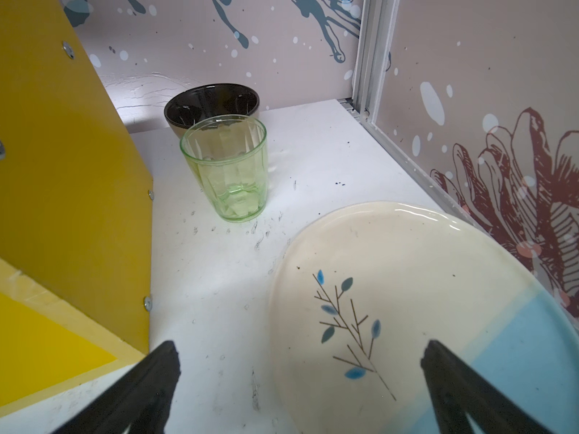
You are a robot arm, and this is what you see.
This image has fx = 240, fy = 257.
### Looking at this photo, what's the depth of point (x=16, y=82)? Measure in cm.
Around 12.1 cm.

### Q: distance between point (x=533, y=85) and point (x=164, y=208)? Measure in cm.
Around 38.0 cm.

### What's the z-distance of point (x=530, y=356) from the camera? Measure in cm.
Around 15.6 cm.

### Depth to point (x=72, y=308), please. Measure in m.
Around 0.119 m.

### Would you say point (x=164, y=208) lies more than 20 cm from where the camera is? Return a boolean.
True

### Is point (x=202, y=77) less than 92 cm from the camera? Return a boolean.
True

